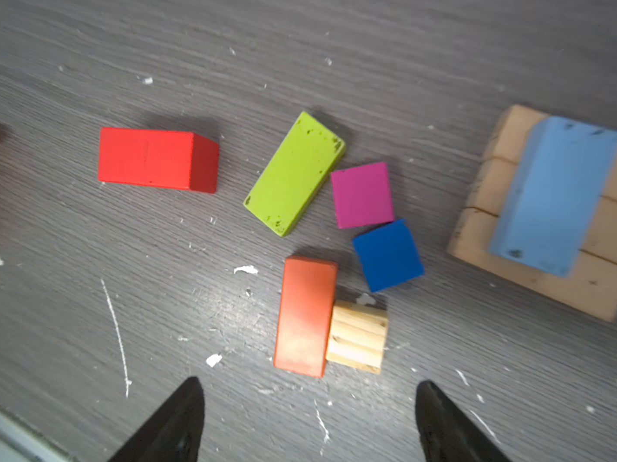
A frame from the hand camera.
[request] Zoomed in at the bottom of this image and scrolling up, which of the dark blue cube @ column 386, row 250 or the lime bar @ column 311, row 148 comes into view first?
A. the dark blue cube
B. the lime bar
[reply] A
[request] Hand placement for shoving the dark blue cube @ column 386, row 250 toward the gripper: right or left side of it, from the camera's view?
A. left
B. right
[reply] B
